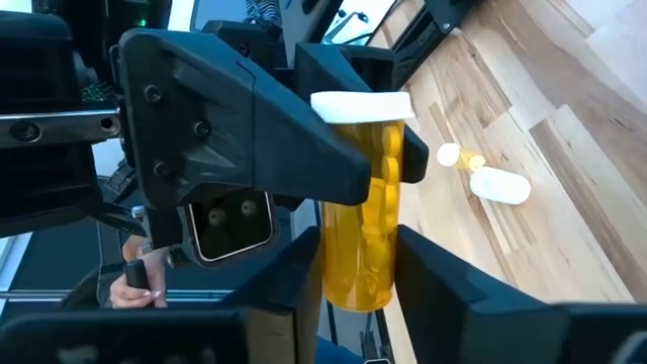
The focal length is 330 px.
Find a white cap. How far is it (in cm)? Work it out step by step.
Location: (345, 107)
Edges: (311, 107), (411, 107)
Size in the image = 411 - 311 = 100 px
Real size: about 2.8 cm
Depth = focal length * real size / size in the image = 330 * 2.8 / 100 = 9.2 cm
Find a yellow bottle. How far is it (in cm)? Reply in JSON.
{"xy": [365, 115], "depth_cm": 8.6}
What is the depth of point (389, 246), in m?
0.093
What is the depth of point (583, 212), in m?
0.308
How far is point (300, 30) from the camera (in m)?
0.916
